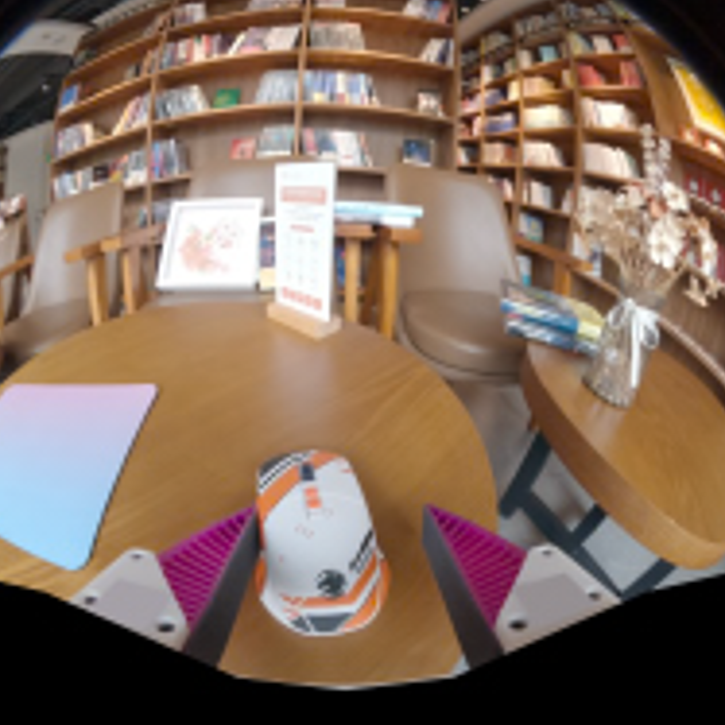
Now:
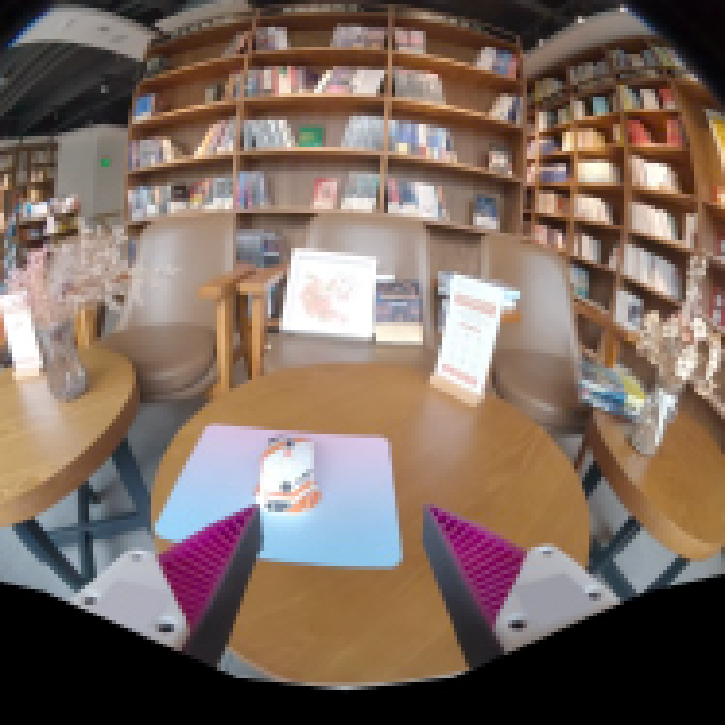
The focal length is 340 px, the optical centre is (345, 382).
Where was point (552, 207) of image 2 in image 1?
[499, 157]
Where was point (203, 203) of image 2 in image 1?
[121, 179]
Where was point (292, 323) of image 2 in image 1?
[170, 280]
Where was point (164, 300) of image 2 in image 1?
[62, 278]
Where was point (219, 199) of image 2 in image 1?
[134, 173]
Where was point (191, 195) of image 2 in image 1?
[111, 173]
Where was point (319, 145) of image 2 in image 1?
[233, 105]
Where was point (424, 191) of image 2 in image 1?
[343, 138]
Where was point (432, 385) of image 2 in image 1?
[269, 317]
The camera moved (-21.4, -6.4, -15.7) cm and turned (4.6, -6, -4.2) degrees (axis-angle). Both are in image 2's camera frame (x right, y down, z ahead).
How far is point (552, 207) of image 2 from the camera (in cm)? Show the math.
Same point in image 1: (499, 157)
Lens distortion: too large to triangulate
Depth ≈ 257.4 cm
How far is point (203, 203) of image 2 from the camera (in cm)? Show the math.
Same point in image 1: (121, 179)
Lens distortion: too large to triangulate
Depth ≈ 182.9 cm
